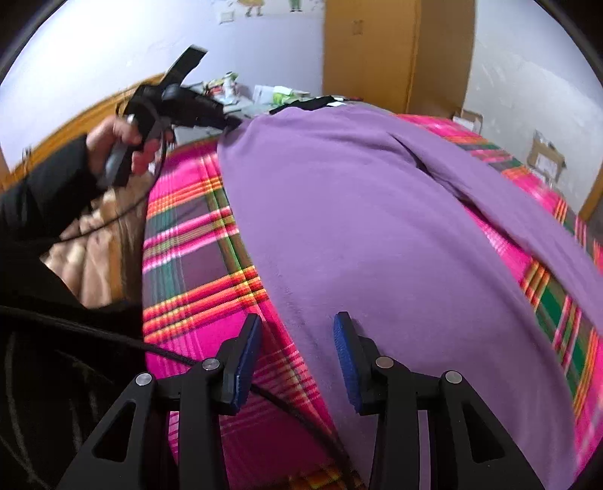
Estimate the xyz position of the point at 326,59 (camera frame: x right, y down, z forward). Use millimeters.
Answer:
(178, -1362, 1155)

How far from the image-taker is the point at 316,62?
1210mm

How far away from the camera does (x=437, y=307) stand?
0.129 m

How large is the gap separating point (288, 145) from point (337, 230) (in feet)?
0.489

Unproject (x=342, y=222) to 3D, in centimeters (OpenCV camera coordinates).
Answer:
(3.2, -2.7, 17.4)

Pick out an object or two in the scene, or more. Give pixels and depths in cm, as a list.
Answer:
- bed [188,241]: 17.2 cm

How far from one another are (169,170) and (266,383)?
278 mm

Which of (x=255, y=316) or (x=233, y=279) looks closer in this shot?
(x=255, y=316)

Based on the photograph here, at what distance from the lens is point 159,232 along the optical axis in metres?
0.180

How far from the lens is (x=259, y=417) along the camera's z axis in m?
0.095

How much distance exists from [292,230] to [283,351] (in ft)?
0.292

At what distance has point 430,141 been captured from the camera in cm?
27.1

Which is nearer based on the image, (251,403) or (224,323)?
(251,403)

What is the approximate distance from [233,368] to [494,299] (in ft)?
0.581

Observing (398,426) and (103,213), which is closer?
(398,426)

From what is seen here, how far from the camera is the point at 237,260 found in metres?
0.160

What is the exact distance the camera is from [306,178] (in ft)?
0.700

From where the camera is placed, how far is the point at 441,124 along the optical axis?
42.6 cm
